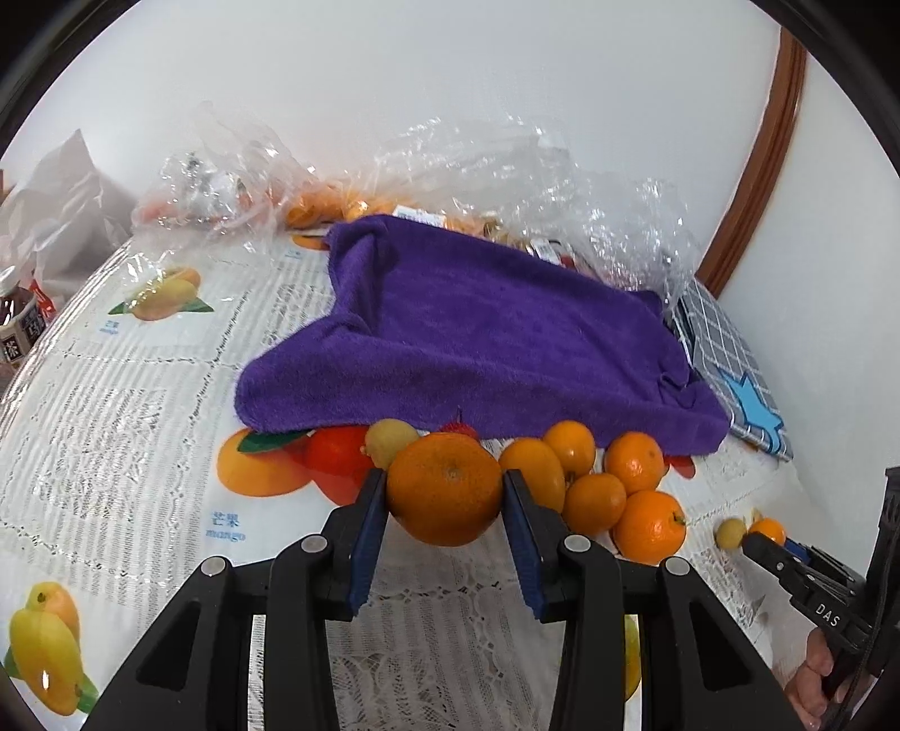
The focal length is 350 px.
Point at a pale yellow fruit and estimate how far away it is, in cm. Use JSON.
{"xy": [388, 435], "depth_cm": 14.6}
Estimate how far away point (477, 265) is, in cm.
32.8
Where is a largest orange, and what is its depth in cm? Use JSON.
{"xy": [445, 483], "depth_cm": 10.6}
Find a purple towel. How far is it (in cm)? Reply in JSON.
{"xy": [439, 323], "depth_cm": 24.7}
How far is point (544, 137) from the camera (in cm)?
38.1
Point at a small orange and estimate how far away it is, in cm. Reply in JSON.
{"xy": [633, 457], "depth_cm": 17.6}
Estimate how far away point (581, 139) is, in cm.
38.7
